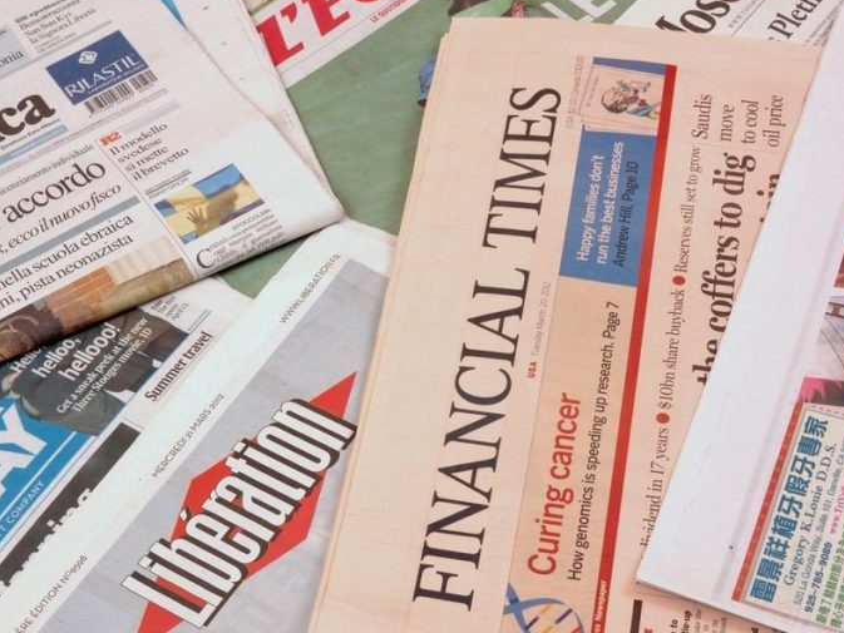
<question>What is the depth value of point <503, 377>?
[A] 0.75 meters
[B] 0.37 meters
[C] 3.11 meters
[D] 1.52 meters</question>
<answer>[A]</answer>
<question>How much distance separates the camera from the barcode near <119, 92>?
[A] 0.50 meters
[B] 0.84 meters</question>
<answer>[B]</answer>
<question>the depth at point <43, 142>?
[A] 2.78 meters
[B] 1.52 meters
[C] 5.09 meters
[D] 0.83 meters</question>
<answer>[D]</answer>
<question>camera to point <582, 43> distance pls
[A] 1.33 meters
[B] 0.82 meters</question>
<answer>[B]</answer>
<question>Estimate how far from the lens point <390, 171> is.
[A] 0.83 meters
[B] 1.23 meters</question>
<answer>[A]</answer>
